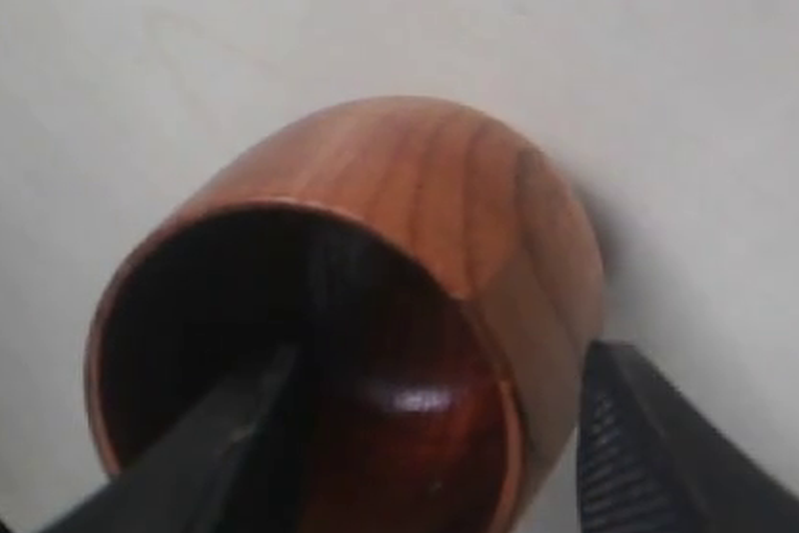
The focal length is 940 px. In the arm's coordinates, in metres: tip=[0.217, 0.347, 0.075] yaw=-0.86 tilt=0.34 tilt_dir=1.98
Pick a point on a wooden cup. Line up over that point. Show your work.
Wooden cup: pixel (424, 217)
Where the gripper would land: (567, 217)
Error right in the picture ≈ -0.006 m
Error up in the picture ≈ 0.022 m
Picture right, in the arm's axes = (cos(yaw), sin(yaw)) = (cos(-0.86), sin(-0.86)) = (0.652, -0.758)
Picture up, in the arm's axes = (-sin(yaw), cos(yaw)) = (0.758, 0.652)
Move = error right · picture right + error up · picture up = -0.006 · (0.652, -0.758) + 0.022 · (0.758, 0.652) = (0.013, 0.019) m
Goal = tip + move = (0.217, 0.347) + (0.013, 0.019) = (0.230, 0.366) m
Length of the move = √(0.013² + 0.019²) = 0.023 m
Lined up before moving (within 0.02 m)? 0.023 ≥ 0.02, so no
